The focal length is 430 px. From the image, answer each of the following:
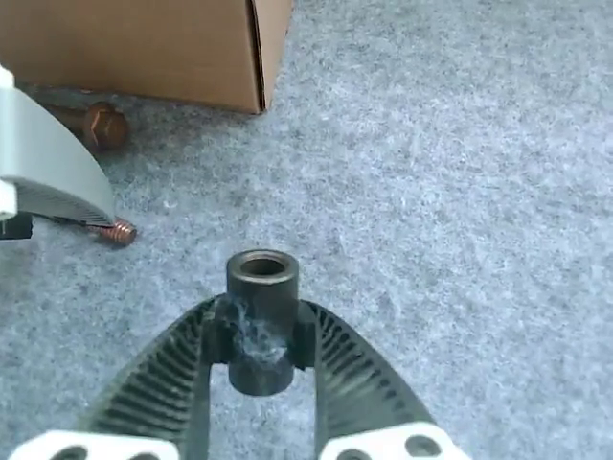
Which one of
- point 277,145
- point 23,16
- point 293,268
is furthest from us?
point 277,145

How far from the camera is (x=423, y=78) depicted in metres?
0.201

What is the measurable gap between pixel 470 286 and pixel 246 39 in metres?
0.120

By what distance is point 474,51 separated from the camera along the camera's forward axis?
205 mm

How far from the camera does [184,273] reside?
170 millimetres

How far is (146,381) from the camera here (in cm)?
8.9

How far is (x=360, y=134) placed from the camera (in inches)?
7.54

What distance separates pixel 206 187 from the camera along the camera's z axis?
0.184 metres

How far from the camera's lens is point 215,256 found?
172 millimetres

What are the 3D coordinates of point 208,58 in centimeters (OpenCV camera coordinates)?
(-3.8, -6.2, 15.8)

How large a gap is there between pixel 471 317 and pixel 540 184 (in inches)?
2.58

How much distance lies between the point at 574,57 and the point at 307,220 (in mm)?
149

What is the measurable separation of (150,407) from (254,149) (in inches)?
5.03

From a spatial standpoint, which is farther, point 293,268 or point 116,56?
point 116,56

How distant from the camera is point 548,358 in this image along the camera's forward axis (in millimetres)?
155

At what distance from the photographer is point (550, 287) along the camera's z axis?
165 mm

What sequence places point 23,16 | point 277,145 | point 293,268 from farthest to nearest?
point 277,145 → point 23,16 → point 293,268

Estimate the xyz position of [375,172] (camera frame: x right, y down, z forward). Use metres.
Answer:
(0.026, -0.024, 0.184)

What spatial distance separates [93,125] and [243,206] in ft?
0.228

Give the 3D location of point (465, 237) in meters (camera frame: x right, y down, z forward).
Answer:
(0.061, 0.003, 0.173)

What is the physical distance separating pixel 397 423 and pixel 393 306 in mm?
83

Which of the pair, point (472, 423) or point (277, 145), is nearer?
point (472, 423)
